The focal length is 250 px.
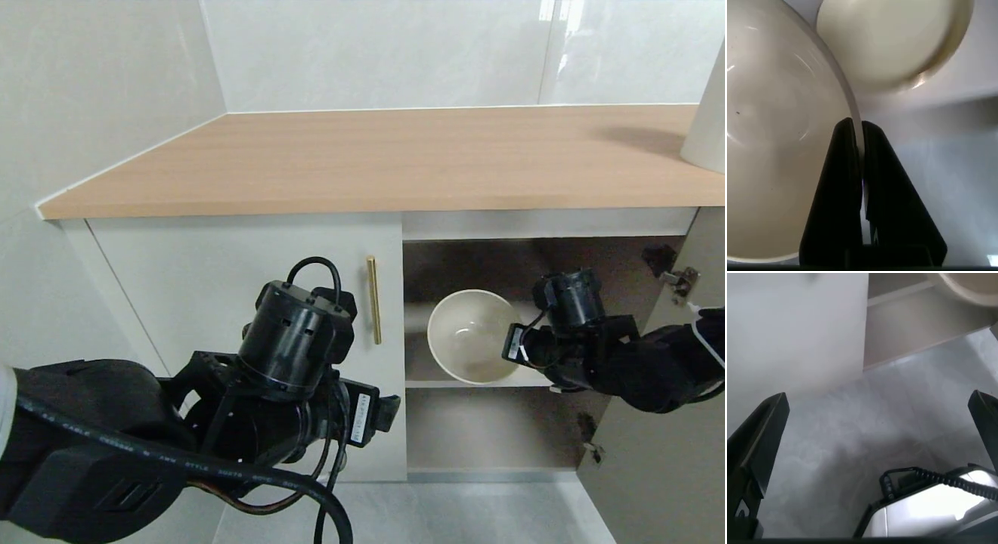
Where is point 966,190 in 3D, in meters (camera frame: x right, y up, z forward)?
(0.236, -0.125, 0.588)

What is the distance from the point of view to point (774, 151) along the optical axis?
17.1 centimetres

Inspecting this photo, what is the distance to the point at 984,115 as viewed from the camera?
1.567 ft

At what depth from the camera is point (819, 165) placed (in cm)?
16.1

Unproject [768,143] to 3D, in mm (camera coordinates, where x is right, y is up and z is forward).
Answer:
(-67, -6, 171)

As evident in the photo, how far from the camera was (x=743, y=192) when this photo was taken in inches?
6.44

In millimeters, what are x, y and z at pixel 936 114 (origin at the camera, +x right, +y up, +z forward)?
(142, 41, 501)

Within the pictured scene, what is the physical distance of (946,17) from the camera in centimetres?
25.1

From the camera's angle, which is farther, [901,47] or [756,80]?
[901,47]

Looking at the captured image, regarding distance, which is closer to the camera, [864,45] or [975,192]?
[864,45]

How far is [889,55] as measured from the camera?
0.852 ft

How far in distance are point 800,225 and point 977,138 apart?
0.54m

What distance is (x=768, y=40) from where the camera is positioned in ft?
0.47

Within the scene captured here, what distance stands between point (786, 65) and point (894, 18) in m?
0.16

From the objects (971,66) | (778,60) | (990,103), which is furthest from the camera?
(990,103)

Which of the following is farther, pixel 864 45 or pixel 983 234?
pixel 983 234

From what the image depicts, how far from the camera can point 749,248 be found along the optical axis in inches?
5.52

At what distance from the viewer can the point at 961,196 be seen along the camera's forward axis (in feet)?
1.93

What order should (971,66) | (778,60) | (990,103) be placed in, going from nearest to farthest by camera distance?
(778,60)
(971,66)
(990,103)

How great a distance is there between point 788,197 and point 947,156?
511mm

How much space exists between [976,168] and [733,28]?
576 mm

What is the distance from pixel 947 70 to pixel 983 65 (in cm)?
3.1

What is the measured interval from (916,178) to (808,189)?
49.2 centimetres
